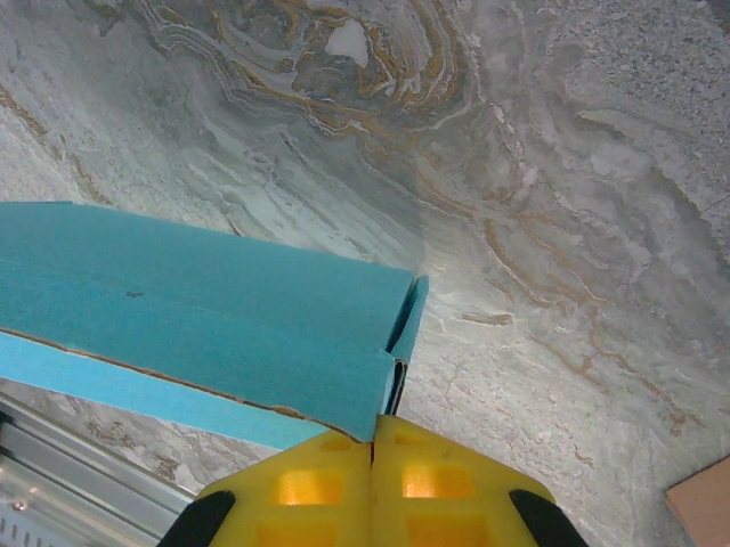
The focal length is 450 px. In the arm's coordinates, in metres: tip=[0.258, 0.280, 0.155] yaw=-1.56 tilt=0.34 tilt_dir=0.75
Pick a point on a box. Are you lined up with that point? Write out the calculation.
Box: at (698, 500)
Spot straight below the gripper: (432, 292)
Error right in the picture: about 0.127 m
Error up in the picture: about -0.095 m
Picture right, in the arm's axes = (cos(yaw), sin(yaw)) = (cos(-1.56), sin(-1.56)) = (0.011, -1.000)
Picture up, in the arm's axes = (-sin(yaw), cos(yaw)) = (1.000, 0.011)
Move = error right * picture right + error up * picture up = 0.127 * (0.011, -1.000) + (-0.095) * (1.000, 0.011) = (-0.094, -0.128) m
Target = tip + move = (0.258, 0.280) + (-0.094, -0.128) = (0.164, 0.152) m
Length of the move = sqrt((-0.094)^2 + (-0.128)^2) = 0.159 m
Lined up (within 0.02 m)? 0.159 >= 0.02, so no
